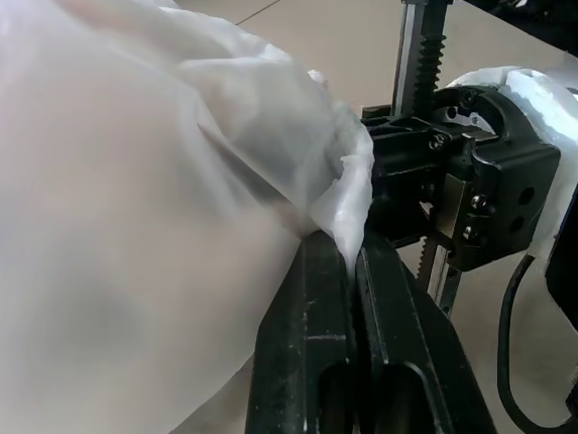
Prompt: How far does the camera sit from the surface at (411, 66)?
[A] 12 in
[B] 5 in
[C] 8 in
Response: B

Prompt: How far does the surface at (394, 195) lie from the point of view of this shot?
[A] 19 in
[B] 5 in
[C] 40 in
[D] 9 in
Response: B

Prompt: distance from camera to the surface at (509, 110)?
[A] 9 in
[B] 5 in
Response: B

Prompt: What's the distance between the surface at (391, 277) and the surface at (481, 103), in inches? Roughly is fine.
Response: 3 in

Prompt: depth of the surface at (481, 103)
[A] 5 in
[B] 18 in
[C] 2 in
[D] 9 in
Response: A

